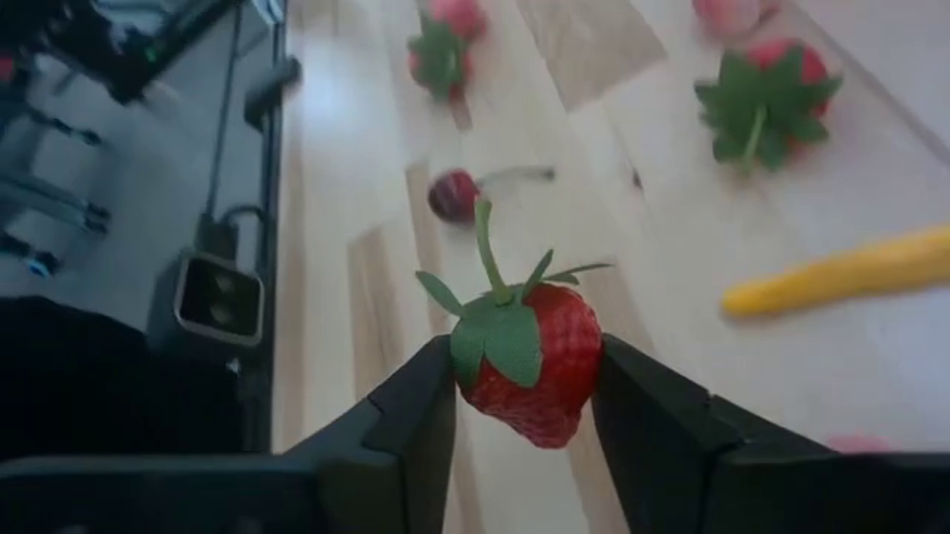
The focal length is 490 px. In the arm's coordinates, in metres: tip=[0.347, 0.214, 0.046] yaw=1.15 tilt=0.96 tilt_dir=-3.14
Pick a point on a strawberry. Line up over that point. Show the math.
Strawberry: at (530, 364)
Going straight down, the gripper lands at: (524, 351)
Error right in the picture ≈ 0.008 m
Error up in the picture ≈ -0.008 m
Picture right, in the arm's axes = (cos(yaw), sin(yaw)) = (cos(1.15), sin(1.15)) = (0.408, 0.913)
Picture up, in the arm's axes = (-sin(yaw), cos(yaw)) = (-0.913, 0.408)
Move = error right * picture right + error up * picture up = 0.008 * (0.408, 0.913) + (-0.008) * (-0.913, 0.408) = (0.011, 0.004) m
Goal = tip + move = (0.347, 0.214) + (0.011, 0.004) = (0.358, 0.218) m
Distance to move = sqrt(0.011^2 + 0.004^2) = 0.012 m
Lined up already (within 0.02 m)? 0.012 < 0.02, so yes
